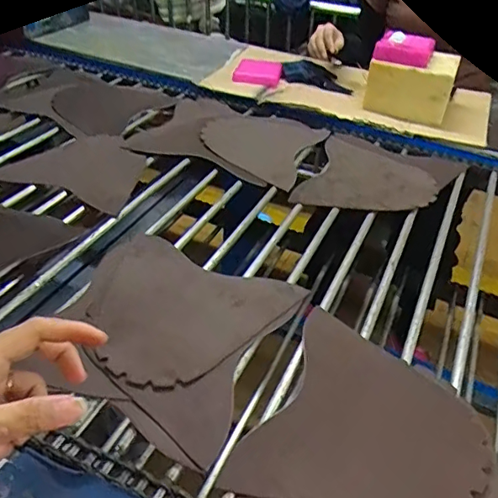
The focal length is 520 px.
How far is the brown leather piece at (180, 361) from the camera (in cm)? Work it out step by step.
Edges: (278, 280), (176, 461)
True size ≈ 24.7 cm
Apparent size = √((278 − 176)² + (461 − 280)²) = 208 px
Distance from the camera = focal length × true size / apparent size = 520 × 24.7 / 208 = 61.8 cm
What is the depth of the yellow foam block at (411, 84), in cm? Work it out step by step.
Edges: (365, 89), (452, 88)
True size ≈ 18.7 cm
Apparent size = √((452 − 365)² + (89 − 88)²) = 87 px
Distance from the camera = focal length × true size / apparent size = 520 × 18.7 / 87 = 111.8 cm
